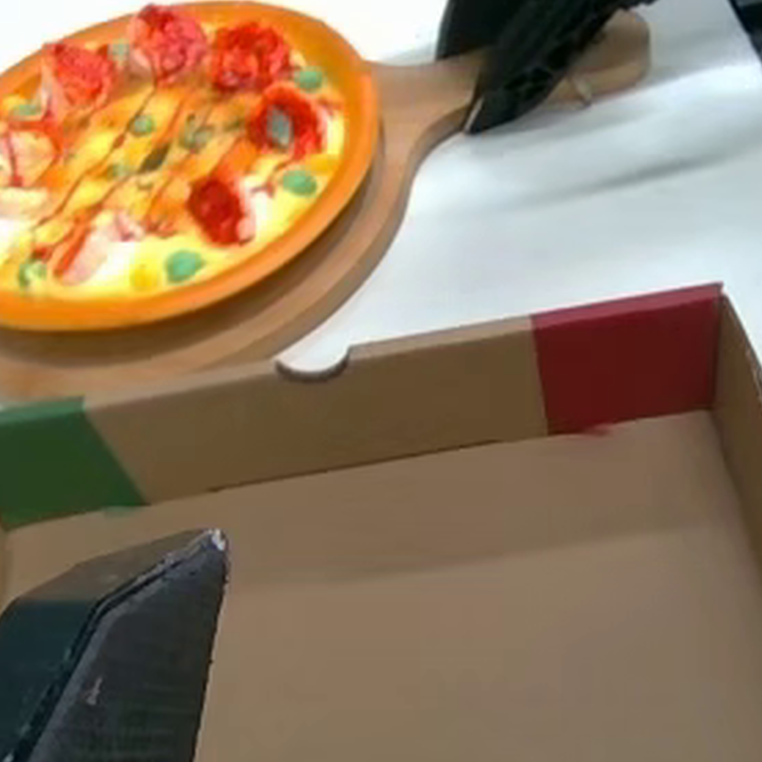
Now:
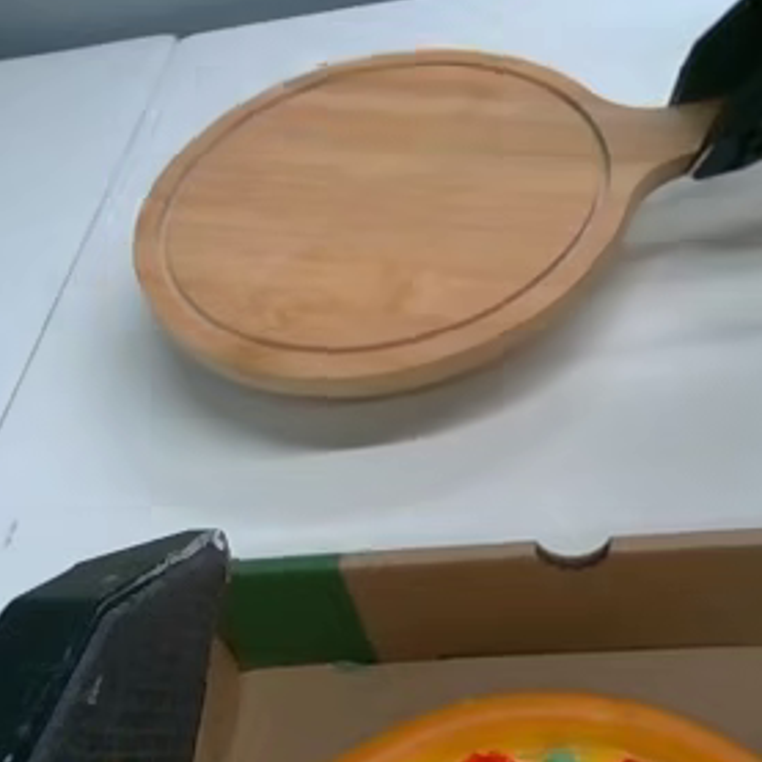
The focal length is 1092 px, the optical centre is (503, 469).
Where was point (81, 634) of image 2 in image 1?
on the gripper
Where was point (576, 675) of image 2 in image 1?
[341, 489]
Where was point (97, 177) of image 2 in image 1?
out of view
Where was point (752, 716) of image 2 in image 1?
[509, 505]
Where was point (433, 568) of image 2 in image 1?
[177, 397]
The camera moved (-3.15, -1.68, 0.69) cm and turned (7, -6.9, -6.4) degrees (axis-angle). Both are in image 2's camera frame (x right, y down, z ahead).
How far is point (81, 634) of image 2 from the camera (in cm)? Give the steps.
Same point in image 1: it moves with the camera, so can't triangulate
Depth by eye ~ 7.1 cm
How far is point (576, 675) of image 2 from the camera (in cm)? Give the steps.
Same point in image 1: (341, 489)
Lens distortion: small
With the camera's turn undone = (341, 489) rotated by (-7, 6.9, 6.4) degrees = (464, 611)
Parallax in x = 464 - 576 = -112 px
Pixels from centre = 464 - 503 = -39 px
Depth = (focal length * move right - pixels from centre * move ahead) / parallax = (1092 * (-3.15) - (-39) * 0.69) / (-112) = (-3439.8 - (-26.91)) / (-112) = -3412.89 / (-112) = 30.5 cm
